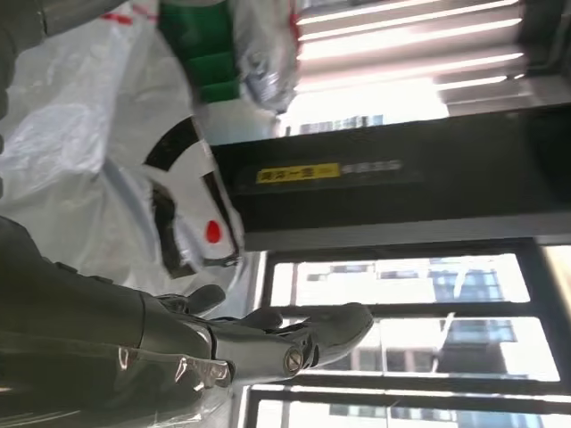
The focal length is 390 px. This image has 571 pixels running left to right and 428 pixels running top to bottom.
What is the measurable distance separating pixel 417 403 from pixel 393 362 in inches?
12.36

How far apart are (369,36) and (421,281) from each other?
2.55 m

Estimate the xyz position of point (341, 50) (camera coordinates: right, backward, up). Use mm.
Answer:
(583, -4088, 1724)

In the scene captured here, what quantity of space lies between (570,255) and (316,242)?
3.26 metres

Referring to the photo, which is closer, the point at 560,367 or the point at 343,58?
the point at 560,367

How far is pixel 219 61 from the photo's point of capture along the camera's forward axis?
1.916 feet

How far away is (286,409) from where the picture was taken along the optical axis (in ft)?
9.49

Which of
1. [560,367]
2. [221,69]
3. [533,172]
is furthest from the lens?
[560,367]

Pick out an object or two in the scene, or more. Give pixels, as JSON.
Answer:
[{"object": "package", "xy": [113, 178]}]

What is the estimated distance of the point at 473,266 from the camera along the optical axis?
3117 millimetres

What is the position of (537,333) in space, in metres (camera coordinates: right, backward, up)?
(1.727, -2.686, -0.825)

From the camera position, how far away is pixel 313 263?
3.59 m

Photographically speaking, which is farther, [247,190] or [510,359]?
[510,359]

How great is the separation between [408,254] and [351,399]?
1.28m

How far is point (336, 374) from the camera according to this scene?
2.91 meters

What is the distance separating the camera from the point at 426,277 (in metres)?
3.18

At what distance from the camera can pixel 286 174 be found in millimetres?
436

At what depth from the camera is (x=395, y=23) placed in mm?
3997
